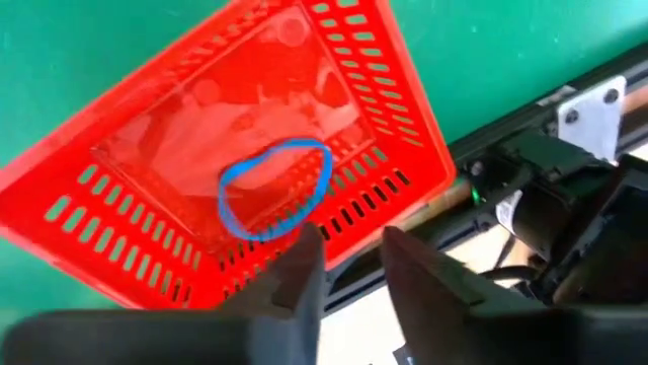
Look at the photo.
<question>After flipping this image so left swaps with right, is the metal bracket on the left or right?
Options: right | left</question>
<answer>left</answer>
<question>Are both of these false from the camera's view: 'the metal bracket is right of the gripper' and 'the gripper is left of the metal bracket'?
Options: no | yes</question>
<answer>no</answer>
